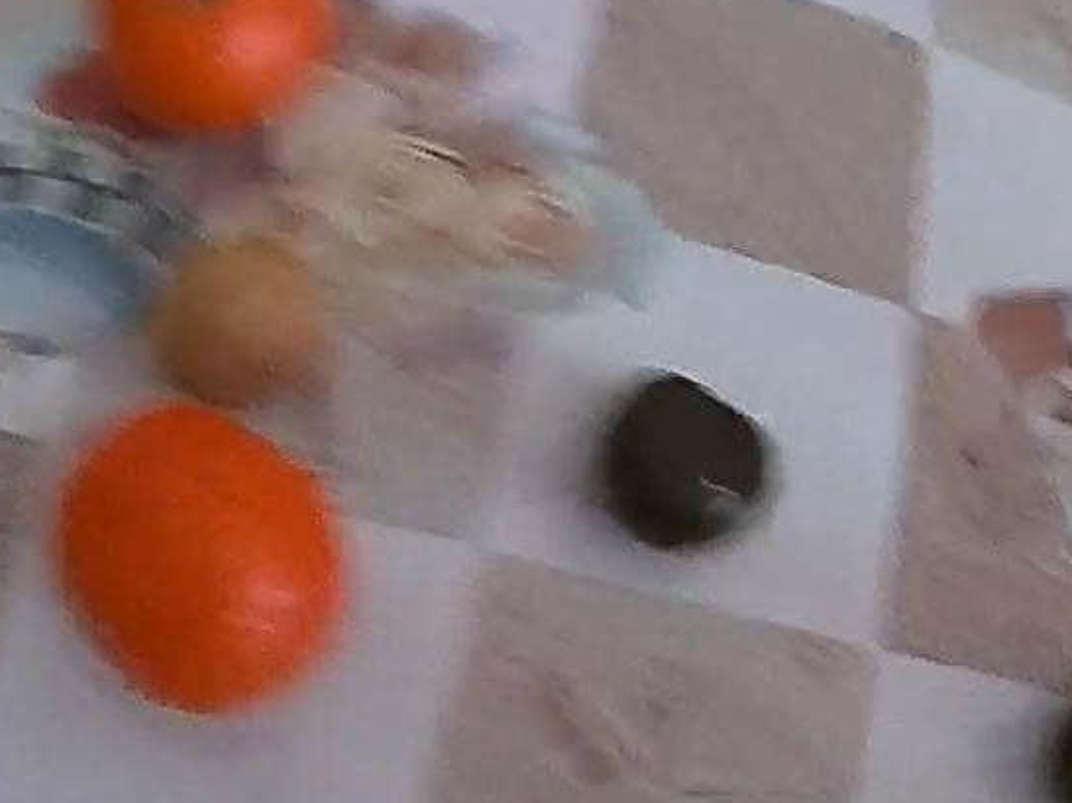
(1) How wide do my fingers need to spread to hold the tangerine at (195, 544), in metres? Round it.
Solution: 0.04
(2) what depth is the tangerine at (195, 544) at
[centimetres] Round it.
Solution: 14
